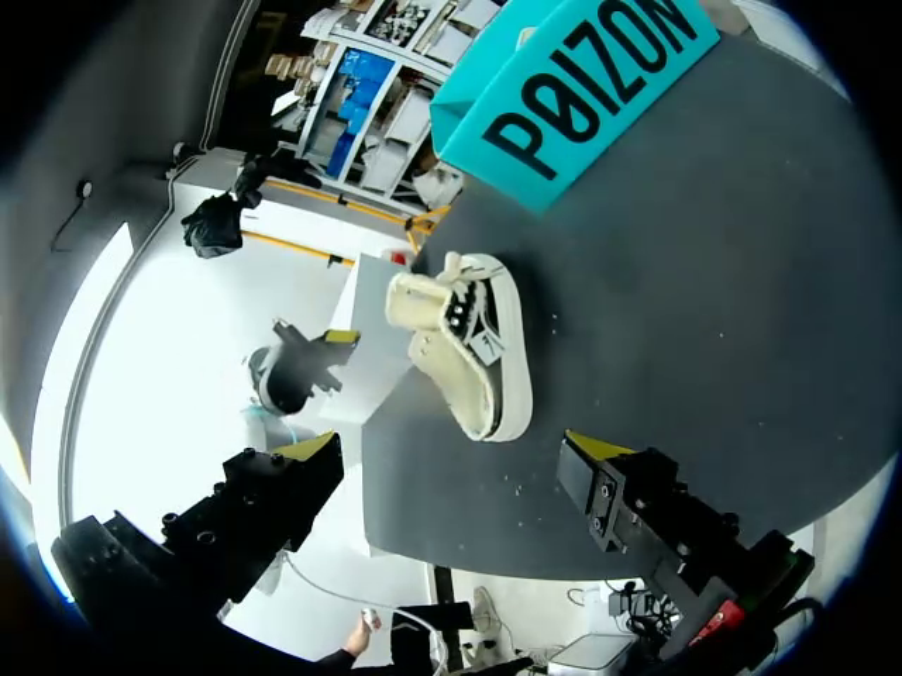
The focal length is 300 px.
- Report the vector from the camera to the teal shoebox as three numbers in centimetres, with axes x right, y down, z forward.
= (9.0, -24.2, 21.5)
- Can you work out the 3D position of the shoe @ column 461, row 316 relative to the camera? Please use x right, y down, z forward and give the numbers in centimetres.
= (1.1, -1.8, 30.5)
